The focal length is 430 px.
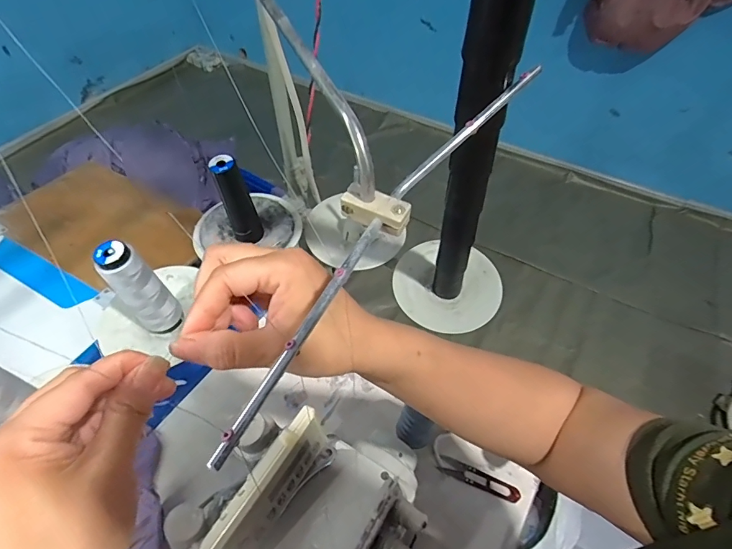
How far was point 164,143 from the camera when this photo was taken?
5.621ft

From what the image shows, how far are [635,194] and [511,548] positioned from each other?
247.4 centimetres

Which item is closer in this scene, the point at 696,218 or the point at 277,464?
the point at 277,464

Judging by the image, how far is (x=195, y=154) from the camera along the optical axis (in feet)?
5.62

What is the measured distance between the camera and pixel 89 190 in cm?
110.6

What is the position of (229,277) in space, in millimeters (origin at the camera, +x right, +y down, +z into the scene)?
(-77, 2, 242)

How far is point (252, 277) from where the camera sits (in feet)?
0.80

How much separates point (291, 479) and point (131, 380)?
0.777 feet

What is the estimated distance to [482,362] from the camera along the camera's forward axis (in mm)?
327

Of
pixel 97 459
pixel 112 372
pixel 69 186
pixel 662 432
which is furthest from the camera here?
pixel 69 186

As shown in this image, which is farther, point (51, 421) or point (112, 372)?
point (112, 372)

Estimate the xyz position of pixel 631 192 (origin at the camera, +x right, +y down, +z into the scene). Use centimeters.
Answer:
(153.0, -47.5, 247.3)

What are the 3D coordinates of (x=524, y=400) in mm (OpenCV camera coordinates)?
(122, 97, 329)

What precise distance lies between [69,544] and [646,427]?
33.0 cm

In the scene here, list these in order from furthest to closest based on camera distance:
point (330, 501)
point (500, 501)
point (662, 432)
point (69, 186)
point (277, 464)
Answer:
point (69, 186) > point (500, 501) > point (330, 501) > point (277, 464) > point (662, 432)

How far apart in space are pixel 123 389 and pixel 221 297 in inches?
2.62

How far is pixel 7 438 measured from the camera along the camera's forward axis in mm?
186

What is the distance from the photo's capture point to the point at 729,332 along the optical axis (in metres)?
1.71

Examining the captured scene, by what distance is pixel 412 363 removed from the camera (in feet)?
0.93

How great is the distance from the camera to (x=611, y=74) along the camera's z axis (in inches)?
94.40

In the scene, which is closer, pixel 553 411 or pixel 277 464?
pixel 553 411

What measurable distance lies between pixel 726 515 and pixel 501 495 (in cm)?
44.0

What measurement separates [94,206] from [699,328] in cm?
217.1
